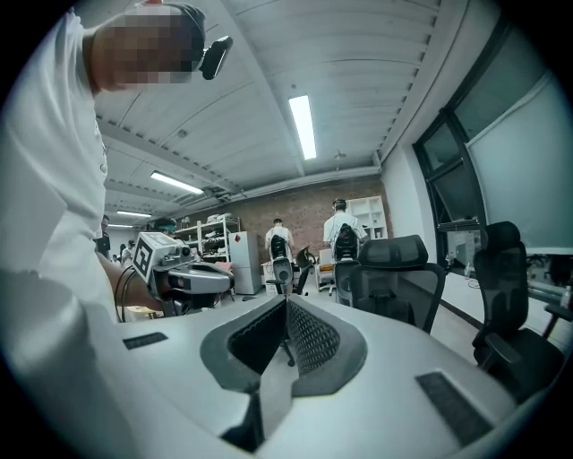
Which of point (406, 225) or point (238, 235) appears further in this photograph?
point (238, 235)

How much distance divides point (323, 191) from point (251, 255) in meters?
2.39

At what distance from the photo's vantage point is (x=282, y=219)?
11.539ft

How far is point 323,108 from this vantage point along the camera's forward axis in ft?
4.83

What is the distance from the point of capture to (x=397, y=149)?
6.404 feet

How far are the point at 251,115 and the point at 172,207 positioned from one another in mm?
4263

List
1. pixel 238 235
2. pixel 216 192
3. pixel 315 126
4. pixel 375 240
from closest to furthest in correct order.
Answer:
pixel 375 240, pixel 315 126, pixel 238 235, pixel 216 192

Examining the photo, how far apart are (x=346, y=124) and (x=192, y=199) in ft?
13.71

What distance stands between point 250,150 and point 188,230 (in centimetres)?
304.8

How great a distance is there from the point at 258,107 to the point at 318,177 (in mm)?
1932

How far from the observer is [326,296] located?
2544 mm

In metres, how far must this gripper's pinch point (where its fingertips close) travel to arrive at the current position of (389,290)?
0.80

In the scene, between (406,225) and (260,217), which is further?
(260,217)

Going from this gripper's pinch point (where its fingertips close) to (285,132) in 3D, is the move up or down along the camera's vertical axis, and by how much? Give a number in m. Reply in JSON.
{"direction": "up", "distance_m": 1.419}

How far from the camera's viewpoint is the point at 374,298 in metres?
0.62

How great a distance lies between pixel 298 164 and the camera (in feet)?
8.81

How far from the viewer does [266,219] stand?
11.904 feet

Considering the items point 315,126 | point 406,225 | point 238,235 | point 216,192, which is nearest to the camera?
point 315,126

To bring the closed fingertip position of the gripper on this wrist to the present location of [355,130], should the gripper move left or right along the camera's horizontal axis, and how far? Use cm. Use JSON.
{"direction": "right", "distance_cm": 122.0}

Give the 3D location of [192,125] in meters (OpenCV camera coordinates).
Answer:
(-1.339, -1.464, 1.436)

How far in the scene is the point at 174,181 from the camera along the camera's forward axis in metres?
2.07

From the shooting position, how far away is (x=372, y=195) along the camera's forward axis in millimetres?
2946

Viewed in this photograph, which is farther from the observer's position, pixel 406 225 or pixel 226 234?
pixel 226 234

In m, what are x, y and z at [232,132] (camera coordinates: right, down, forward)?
(-0.835, -1.483, 1.760)

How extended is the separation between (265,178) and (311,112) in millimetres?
2380

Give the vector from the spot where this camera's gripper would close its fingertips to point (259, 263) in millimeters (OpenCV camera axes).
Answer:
(-697, 860, 3310)

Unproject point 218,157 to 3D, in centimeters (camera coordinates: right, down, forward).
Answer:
(-132.7, -137.4, 229.7)
